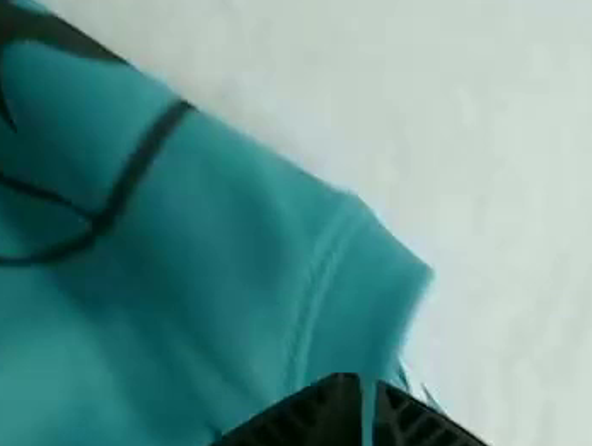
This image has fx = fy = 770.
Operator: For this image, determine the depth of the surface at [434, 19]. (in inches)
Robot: Roughly 9.1in.
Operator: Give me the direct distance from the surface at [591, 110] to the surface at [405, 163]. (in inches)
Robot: ~2.6in
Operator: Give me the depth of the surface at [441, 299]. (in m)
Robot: Estimated at 0.218m.
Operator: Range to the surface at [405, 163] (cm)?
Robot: Roughly 22.3cm.
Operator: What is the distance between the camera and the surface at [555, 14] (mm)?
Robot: Its depth is about 240mm.
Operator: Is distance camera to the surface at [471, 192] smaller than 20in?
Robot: yes
